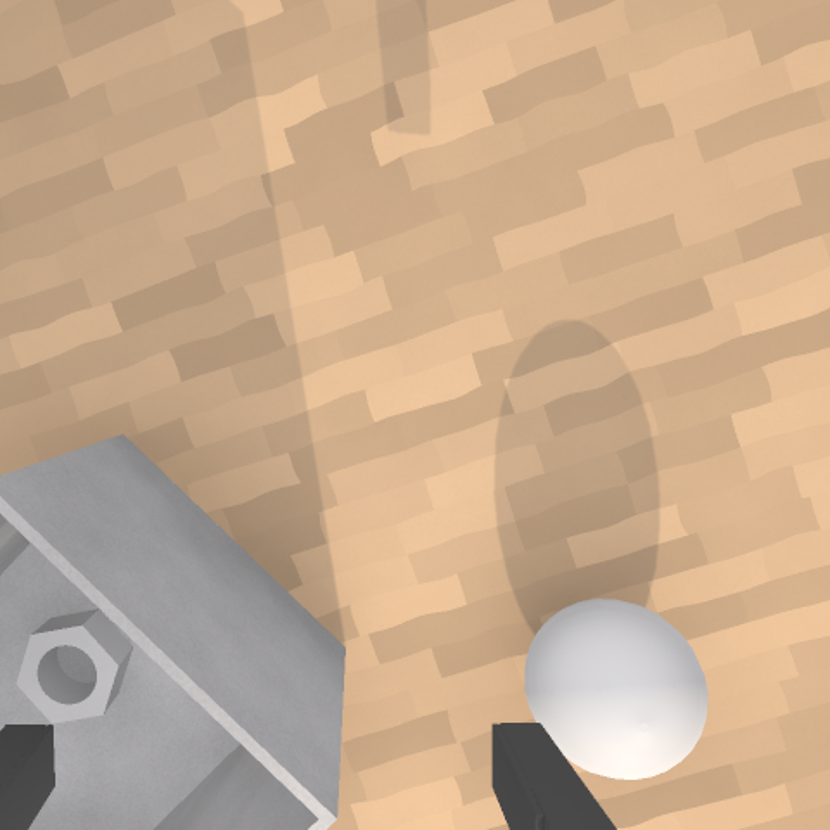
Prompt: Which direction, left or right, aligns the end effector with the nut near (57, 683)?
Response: Left.

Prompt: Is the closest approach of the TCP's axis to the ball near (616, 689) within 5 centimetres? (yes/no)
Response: No.

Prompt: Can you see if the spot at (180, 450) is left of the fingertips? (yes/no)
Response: Yes.

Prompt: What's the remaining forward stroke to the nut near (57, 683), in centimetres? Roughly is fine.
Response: 6 centimetres.

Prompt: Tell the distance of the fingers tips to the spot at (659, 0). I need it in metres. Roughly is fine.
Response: 0.21 metres.

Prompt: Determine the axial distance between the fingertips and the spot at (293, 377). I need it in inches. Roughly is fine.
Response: 3 inches.

